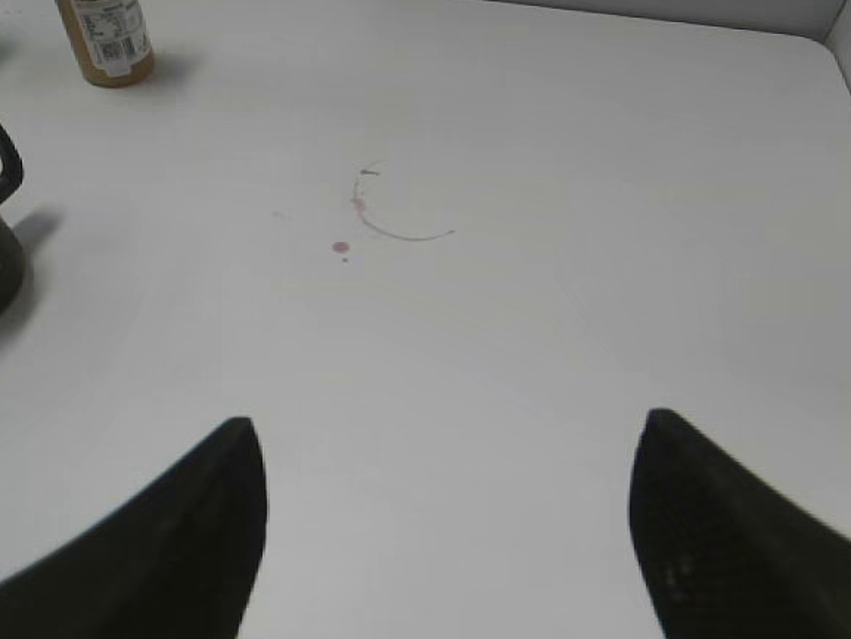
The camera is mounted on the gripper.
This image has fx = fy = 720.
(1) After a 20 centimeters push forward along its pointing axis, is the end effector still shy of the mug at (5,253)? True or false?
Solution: true
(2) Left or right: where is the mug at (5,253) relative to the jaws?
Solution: left
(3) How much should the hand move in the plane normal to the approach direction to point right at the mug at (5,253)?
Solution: left by 22.8 centimeters / down by 5.1 centimeters
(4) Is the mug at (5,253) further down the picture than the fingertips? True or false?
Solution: false
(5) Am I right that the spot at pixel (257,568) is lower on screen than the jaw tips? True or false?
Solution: true
